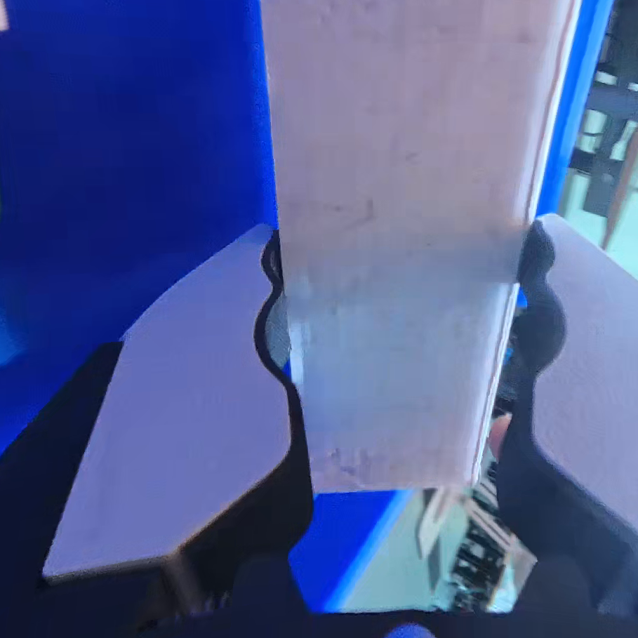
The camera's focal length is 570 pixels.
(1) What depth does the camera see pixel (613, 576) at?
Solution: 0.063 m.
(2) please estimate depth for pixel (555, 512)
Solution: 0.068 m.
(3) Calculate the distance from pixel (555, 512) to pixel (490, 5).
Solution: 0.077 m.
